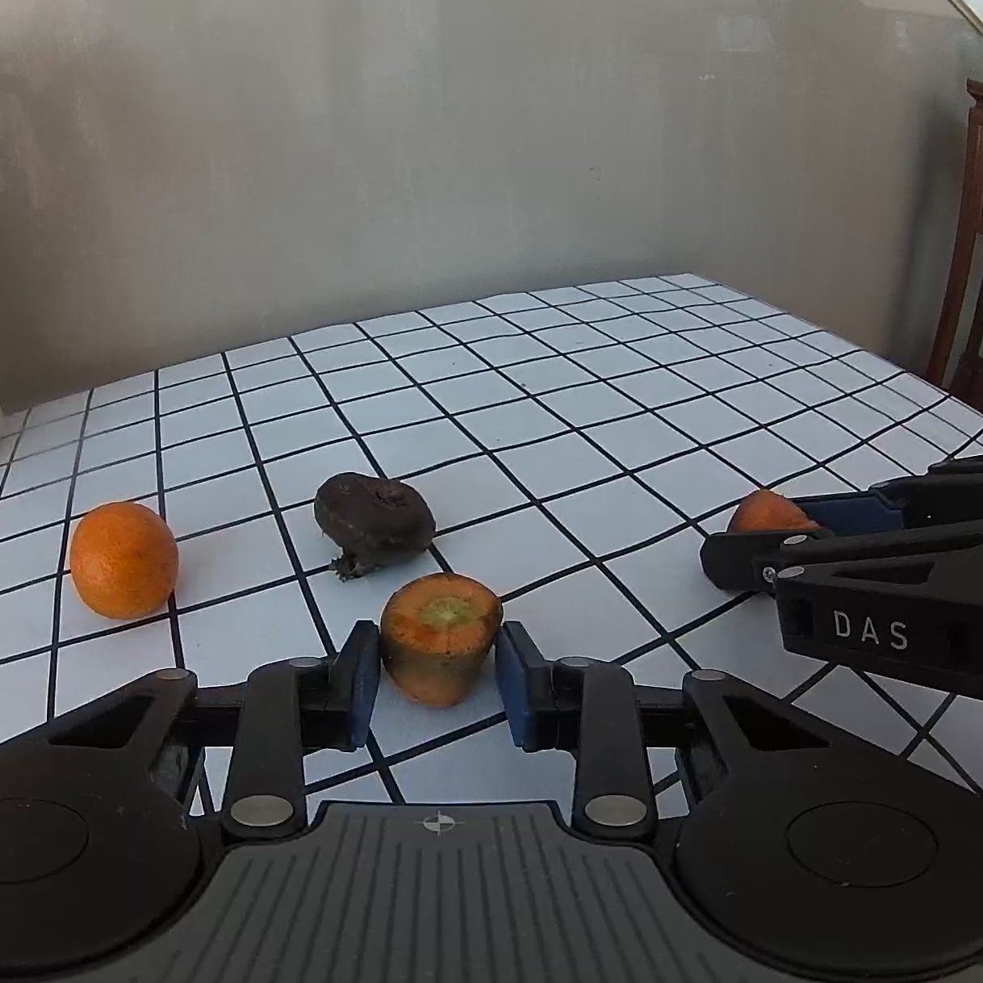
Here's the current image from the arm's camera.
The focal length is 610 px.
If you cut the photo vertically between the dark shrivelled fruit near <374, 517> and the tangerine near <123, 550>, would the tangerine near <123, 550> be on the left-hand piece?
(a) no
(b) yes
Answer:
(b) yes
If the arm picks up objects in order from the left of the image to the right, which does it grab first, the tangerine near <123, 550> or the dark shrivelled fruit near <374, 517>?
(a) the dark shrivelled fruit
(b) the tangerine
Answer:
(b) the tangerine
